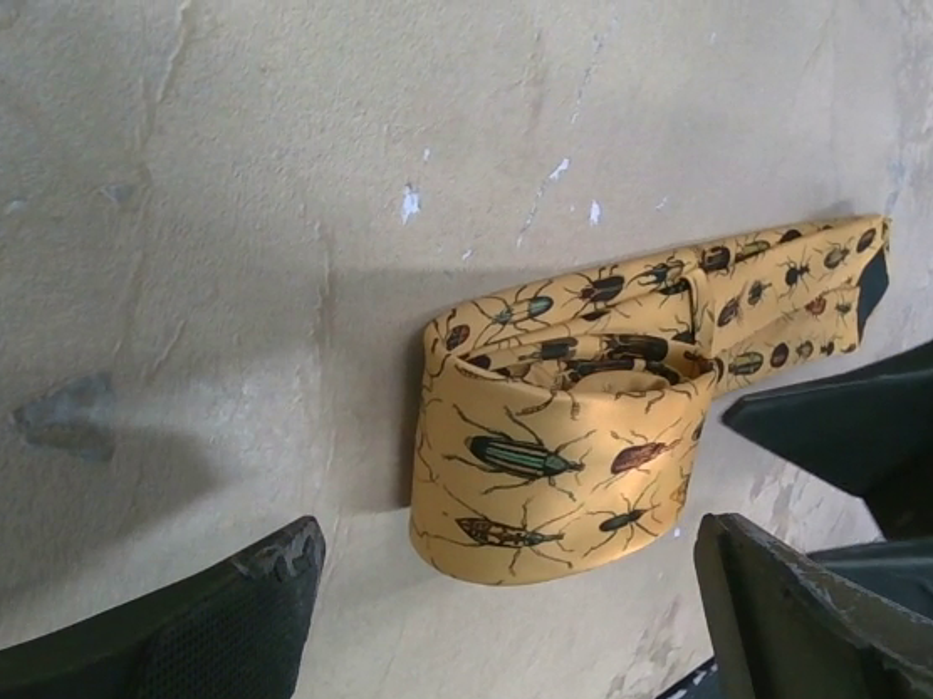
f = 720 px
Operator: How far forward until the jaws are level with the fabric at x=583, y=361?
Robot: 7.3 centimetres
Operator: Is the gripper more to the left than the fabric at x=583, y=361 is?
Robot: Yes
